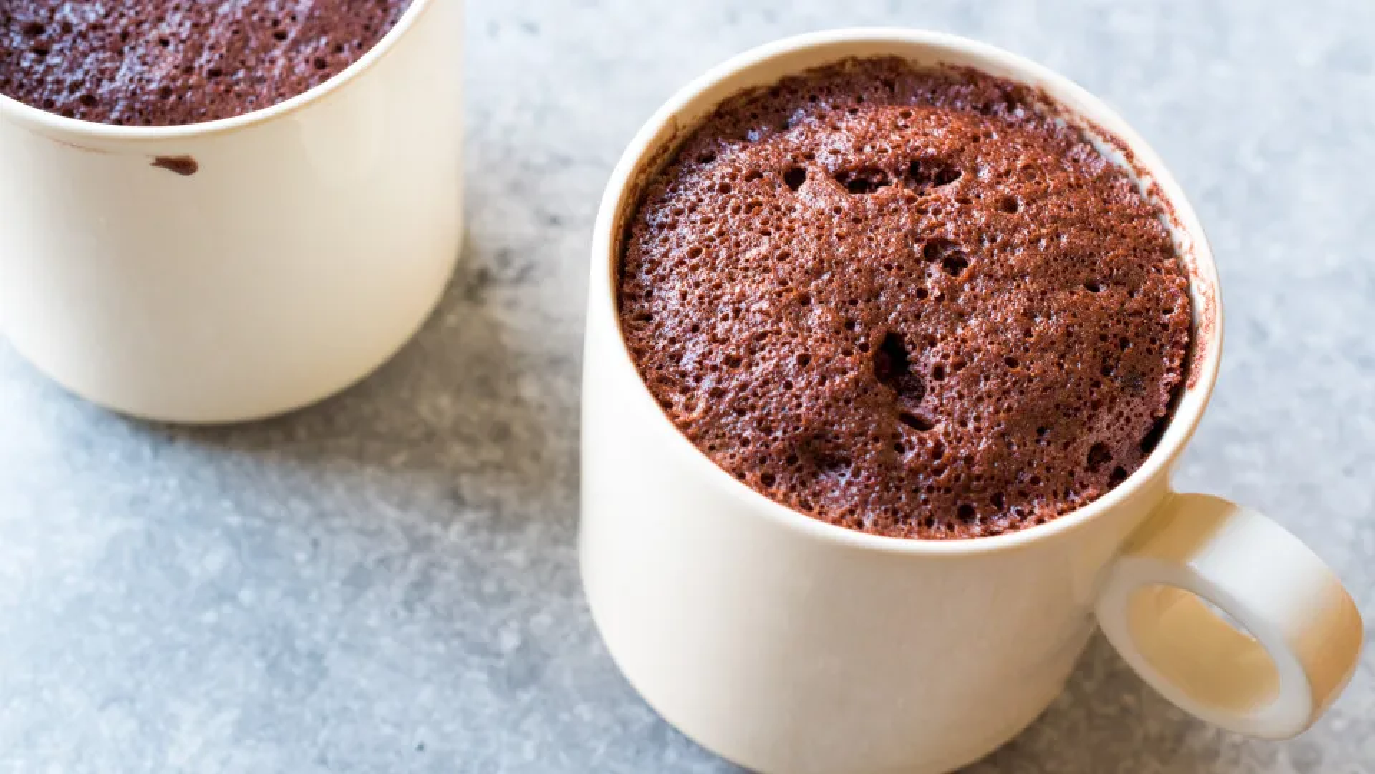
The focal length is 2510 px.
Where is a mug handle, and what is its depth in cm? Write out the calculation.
Location: (1252, 628)
Edges: (1126, 548), (1341, 691)
Span in the image = √((1341 − 1126)² + (691 − 548)²) = 258 px
Actual span ≈ 3.4 cm
Depth = focal length × actual span ÷ span in the image = 2510 × 3.4 ÷ 258 = 33.1 cm
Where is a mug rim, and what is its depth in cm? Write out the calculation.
Location: (1023, 75)
Edges: (615, 169), (1216, 376)
Span in the image = √((1216 − 615)² + (376 − 169)²) = 636 px
Actual span ≈ 8.6 cm
Depth = focal length × actual span ÷ span in the image = 2510 × 8.6 ÷ 636 = 33.9 cm
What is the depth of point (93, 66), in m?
0.366
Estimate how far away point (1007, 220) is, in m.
0.337
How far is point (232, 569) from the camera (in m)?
0.395
